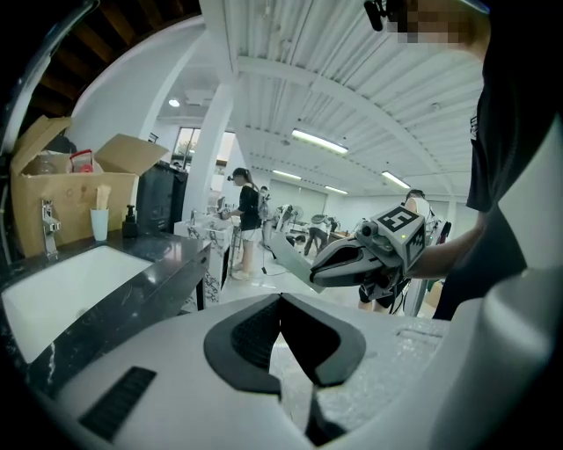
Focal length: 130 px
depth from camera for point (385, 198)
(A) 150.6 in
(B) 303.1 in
A

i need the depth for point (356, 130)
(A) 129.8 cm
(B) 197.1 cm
B

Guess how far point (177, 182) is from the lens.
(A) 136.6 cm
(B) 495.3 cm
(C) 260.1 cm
A

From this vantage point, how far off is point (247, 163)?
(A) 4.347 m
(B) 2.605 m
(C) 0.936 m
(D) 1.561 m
A

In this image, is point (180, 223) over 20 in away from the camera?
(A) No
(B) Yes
B

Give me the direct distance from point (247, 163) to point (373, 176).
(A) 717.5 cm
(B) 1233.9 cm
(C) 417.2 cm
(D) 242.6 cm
C

